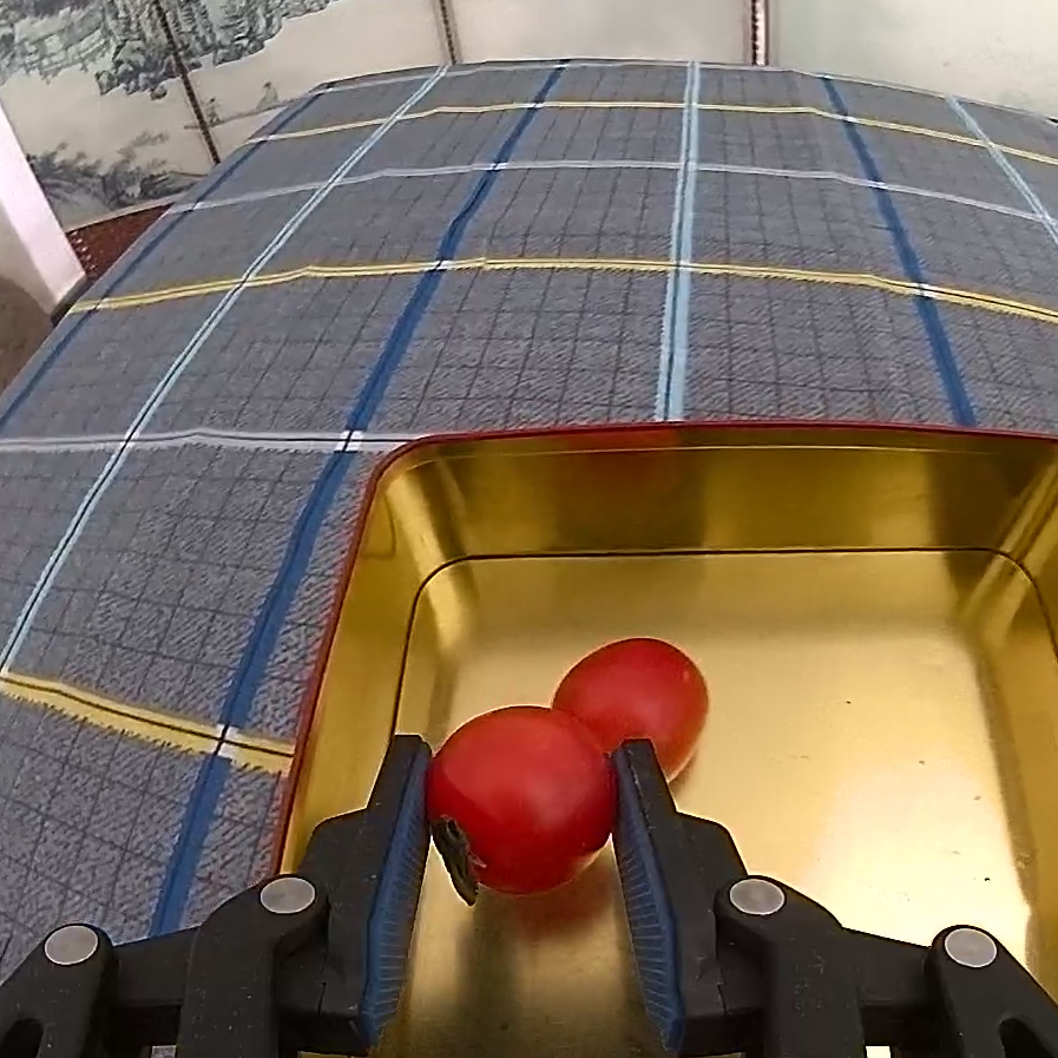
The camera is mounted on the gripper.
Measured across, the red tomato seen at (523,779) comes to 2.5 cm.
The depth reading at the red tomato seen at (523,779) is 10.2 cm.
